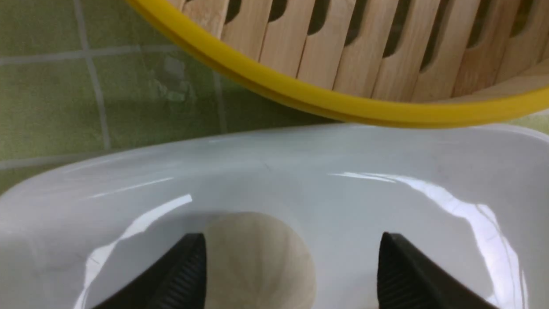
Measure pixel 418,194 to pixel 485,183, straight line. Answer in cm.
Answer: About 3.4 cm.
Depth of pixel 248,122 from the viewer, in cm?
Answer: 16.7 cm, roughly.
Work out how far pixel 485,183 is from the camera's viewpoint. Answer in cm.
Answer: Maybe 17.6 cm.
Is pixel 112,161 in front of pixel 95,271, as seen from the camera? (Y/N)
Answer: Y
